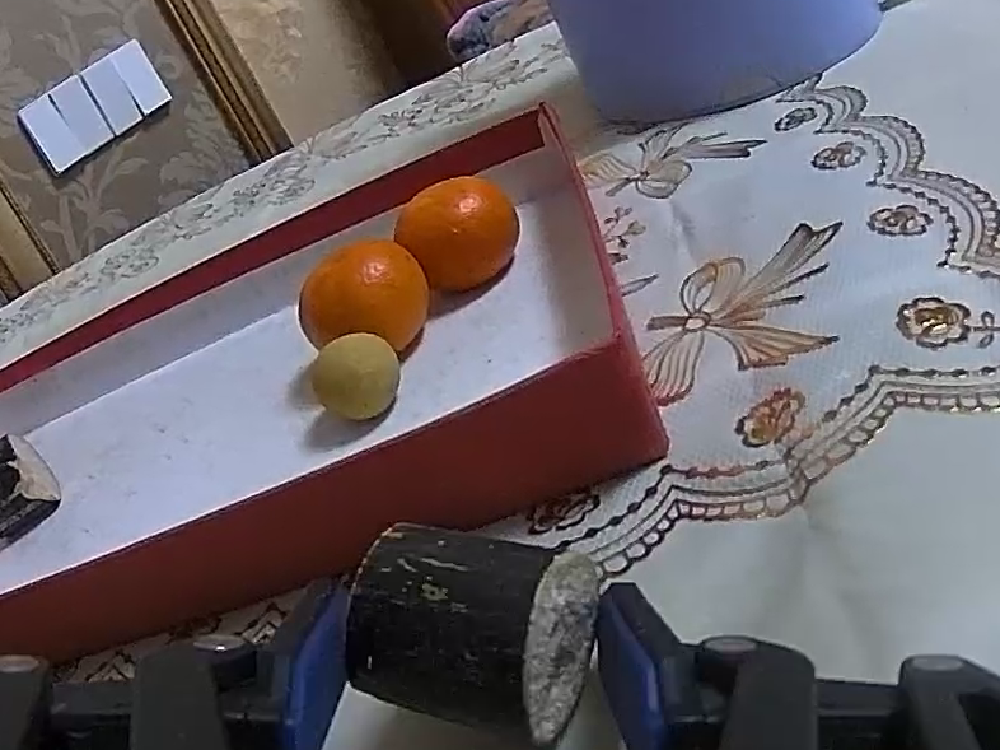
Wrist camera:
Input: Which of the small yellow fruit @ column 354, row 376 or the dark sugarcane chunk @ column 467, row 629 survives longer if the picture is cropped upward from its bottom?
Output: The small yellow fruit
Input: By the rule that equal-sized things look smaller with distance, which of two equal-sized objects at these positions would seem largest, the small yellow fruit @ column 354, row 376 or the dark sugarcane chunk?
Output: The dark sugarcane chunk
